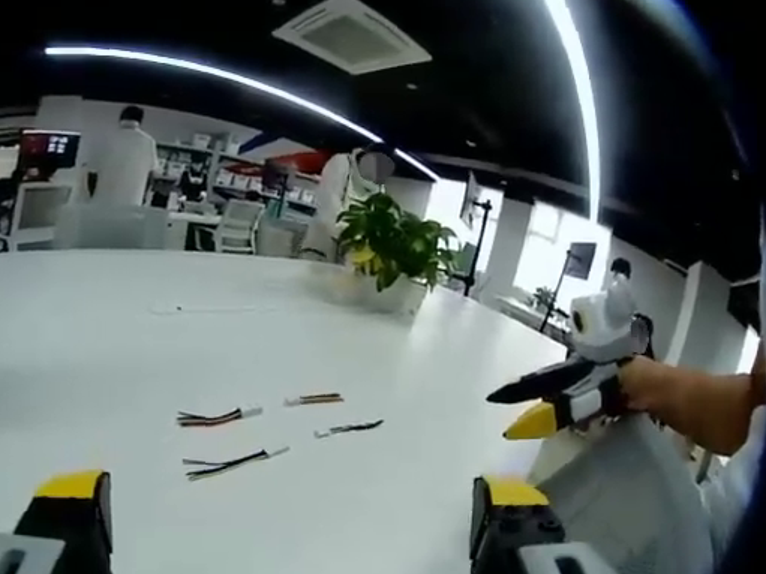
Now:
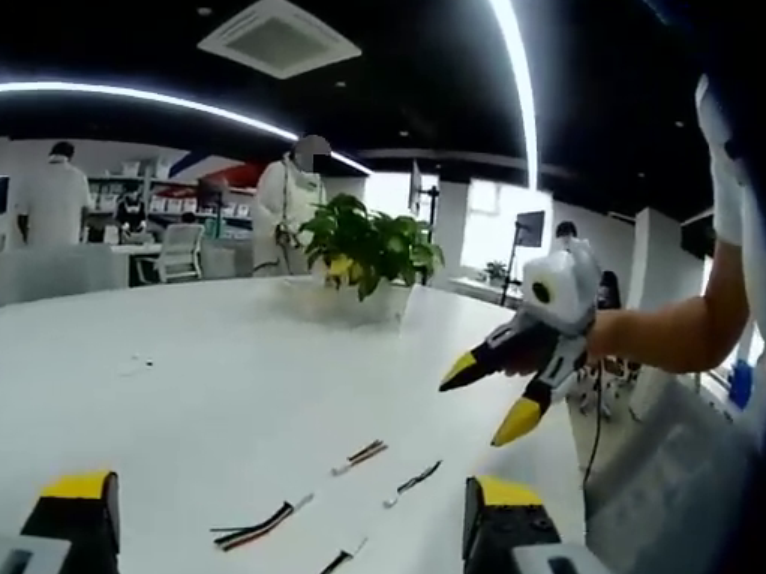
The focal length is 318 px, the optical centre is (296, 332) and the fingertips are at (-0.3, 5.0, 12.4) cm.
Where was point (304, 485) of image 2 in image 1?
[257, 401]
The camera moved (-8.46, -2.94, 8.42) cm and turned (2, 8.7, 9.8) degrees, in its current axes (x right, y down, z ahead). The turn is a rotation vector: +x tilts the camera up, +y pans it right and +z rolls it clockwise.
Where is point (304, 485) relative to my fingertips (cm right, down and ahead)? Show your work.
Same point in image 1: (257, 401)
Lens distortion: small
With the camera's turn undone = (257, 401) rotated by (-2, -8.7, -9.8) degrees = (220, 425)
Parallax in x = 220 - 304 = -84 px
Pixels from centre = 220 - 296 = -76 px
Depth = (focal length × move right - pixels from centre × move ahead) / parallax = (318 × (-8.46) - (-76) × 8.42) / (-84) = (-2690.28 - (-639.92)) / (-84) = -2050.36 / (-84) = 24.4 cm
Right of the camera ≈ 0.6 cm
Down from the camera ≈ 12.9 cm
From the fingertips = (right, down, depth) - fingertips = (0.6, 12.9, 24.4) - (-0.3, 5.0, 12.4) = (0.9, 7.9, 12.0) cm
Between the fingers? no
